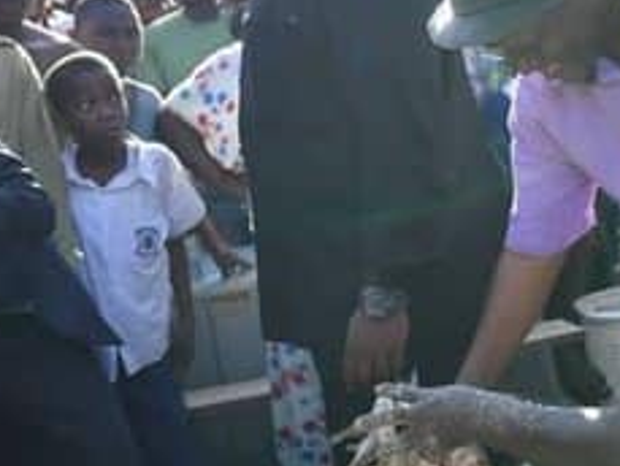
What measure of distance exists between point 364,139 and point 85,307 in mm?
780

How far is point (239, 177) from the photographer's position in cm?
576

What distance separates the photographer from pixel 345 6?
3.81 metres

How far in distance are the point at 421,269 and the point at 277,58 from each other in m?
0.63

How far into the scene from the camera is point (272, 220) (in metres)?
4.08

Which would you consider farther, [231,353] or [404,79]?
[231,353]

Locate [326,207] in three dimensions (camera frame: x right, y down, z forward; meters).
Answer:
(0.04, -0.06, 4.00)

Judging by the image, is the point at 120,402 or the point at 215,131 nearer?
the point at 120,402

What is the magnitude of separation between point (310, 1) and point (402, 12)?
8.8 inches

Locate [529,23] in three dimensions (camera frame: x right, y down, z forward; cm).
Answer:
(39, -37, 281)

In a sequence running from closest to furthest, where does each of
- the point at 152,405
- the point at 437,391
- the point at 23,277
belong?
the point at 437,391 → the point at 23,277 → the point at 152,405

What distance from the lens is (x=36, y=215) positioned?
3750 mm

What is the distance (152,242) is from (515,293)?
1.56 meters

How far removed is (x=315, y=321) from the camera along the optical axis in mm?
4057

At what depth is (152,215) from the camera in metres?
4.71

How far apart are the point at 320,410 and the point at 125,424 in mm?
572

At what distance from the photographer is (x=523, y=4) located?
110 inches

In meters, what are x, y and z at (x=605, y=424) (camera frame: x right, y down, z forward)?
(0.46, 0.29, 2.46)

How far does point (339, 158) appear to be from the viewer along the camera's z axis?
395cm

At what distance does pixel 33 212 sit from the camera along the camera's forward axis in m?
3.74

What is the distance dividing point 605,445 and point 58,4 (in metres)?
6.38

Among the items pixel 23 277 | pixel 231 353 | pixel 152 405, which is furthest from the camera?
pixel 231 353

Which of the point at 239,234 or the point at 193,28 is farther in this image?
the point at 193,28
